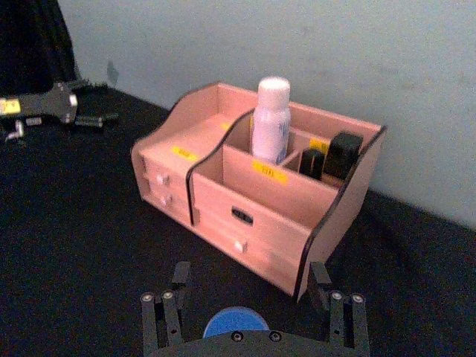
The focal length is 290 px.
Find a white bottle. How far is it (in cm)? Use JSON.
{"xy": [272, 118], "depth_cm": 32.8}
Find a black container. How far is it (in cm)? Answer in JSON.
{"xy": [345, 154], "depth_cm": 29.9}
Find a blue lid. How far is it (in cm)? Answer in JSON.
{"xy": [236, 321], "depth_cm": 24.4}
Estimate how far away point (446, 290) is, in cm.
32.2
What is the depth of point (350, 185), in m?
0.304
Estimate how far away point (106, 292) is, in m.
0.323
